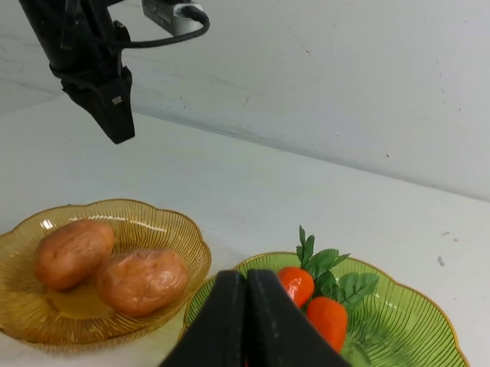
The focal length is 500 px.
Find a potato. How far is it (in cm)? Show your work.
Position in the image: (73, 250)
Edge pixels: (35, 277), (111, 227)
Size in pixels = sqrt((111 - 35)**2 + (277 - 227)**2) = 91 px
Actual size ~ 7.3 cm
Depth = focal length * actual size / size in pixels = 500 * 7.3 / 91 = 40.1 cm
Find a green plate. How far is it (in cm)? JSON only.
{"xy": [408, 315], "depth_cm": 38.6}
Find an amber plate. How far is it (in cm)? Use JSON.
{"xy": [61, 321], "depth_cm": 37.7}
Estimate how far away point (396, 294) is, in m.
0.402
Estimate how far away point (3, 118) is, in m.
0.770
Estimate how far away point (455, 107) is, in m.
0.606
